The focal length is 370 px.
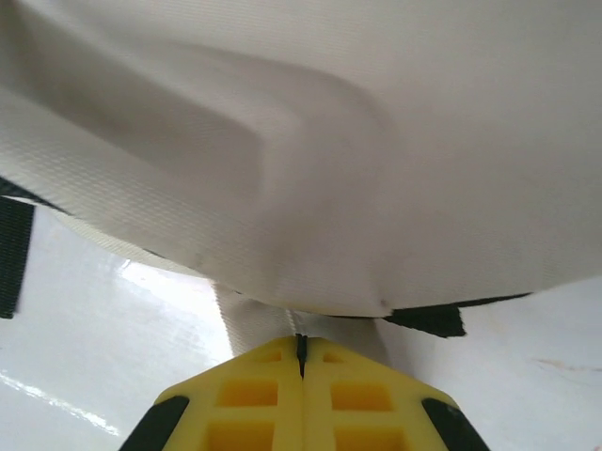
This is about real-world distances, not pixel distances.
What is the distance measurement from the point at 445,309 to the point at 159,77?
0.443 feet

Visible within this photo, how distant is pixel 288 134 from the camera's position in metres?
0.132

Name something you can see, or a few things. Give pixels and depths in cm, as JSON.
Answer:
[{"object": "cream strap", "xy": [245, 319], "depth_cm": 13.9}]

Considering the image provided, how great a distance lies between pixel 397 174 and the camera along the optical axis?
0.136 metres

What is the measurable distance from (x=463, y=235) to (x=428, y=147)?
1.38 inches

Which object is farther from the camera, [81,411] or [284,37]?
[81,411]

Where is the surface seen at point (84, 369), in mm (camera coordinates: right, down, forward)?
(-95, 65, 163)

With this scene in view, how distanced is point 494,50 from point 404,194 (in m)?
0.058

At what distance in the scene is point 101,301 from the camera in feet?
0.514

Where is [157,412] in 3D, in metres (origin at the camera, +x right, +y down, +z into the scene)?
(-0.023, 0.031, 0.059)

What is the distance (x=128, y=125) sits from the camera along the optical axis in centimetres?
13.2

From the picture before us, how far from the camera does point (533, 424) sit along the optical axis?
146 mm

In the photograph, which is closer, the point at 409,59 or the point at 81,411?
the point at 409,59

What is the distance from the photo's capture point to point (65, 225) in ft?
0.485

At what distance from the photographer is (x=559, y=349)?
0.141 metres

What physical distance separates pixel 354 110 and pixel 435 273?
0.222ft

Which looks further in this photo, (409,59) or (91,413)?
(91,413)

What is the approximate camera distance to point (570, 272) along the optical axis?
13.5 centimetres
